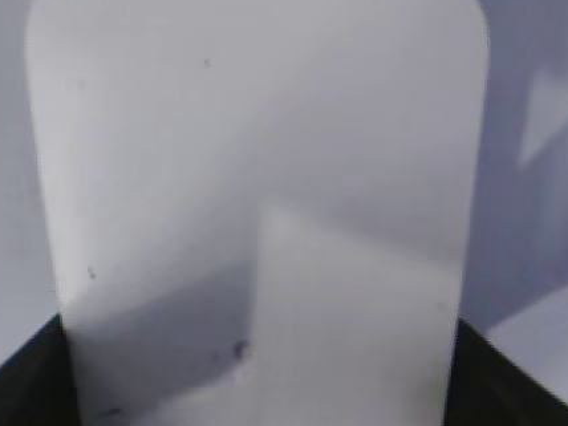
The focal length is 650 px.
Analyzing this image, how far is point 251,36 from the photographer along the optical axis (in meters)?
0.09

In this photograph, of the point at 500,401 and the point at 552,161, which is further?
the point at 552,161

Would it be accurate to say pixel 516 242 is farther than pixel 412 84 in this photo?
Yes

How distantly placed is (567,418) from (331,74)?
2.08 inches

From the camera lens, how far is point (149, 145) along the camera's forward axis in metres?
0.09

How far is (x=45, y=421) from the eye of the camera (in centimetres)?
9.2

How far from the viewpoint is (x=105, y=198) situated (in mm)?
94

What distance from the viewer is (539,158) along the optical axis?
12.0 centimetres

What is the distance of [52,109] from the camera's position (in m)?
0.09

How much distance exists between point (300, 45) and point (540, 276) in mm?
75

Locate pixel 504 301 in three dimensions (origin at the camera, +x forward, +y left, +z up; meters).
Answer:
(0.134, -0.045, -0.018)

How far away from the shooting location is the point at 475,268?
13.1cm

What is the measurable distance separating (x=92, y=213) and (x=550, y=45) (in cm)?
7.9

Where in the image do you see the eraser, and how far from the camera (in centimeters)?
[258,159], 9.1 centimeters

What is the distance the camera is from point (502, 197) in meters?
0.12

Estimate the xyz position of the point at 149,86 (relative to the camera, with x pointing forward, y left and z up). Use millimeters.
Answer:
(88, 18, 17)

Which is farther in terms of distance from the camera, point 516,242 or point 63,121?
point 516,242
